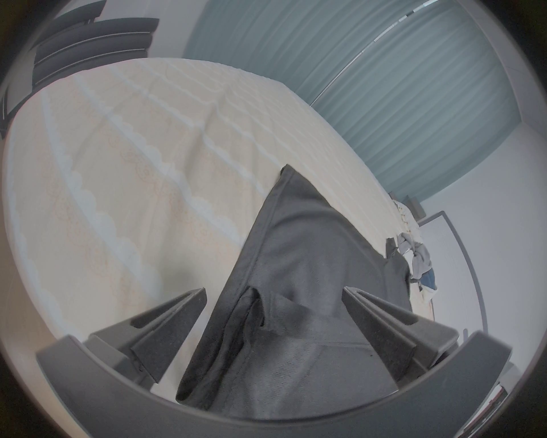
Please verify whether the lens is less than 7 centimetres from the surface at <220, 206>.
No.

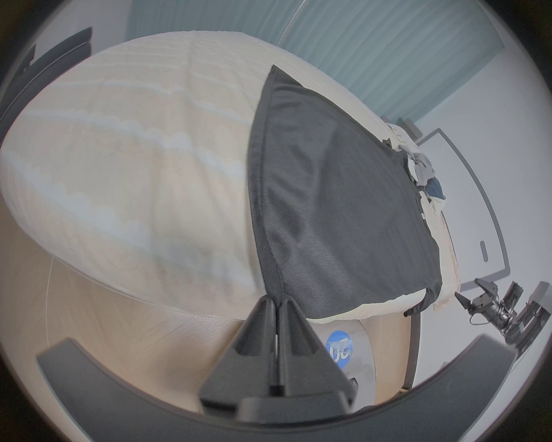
Please verify whether the lens is less than 17 centimetres from the surface at <216, 272>.
Yes.

